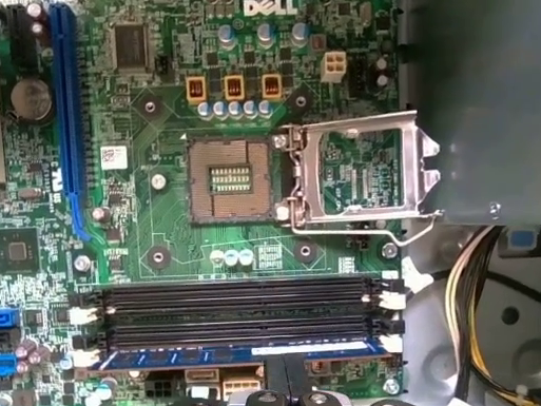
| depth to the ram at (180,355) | 7.8 inches |
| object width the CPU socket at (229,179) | 1.5 inches |
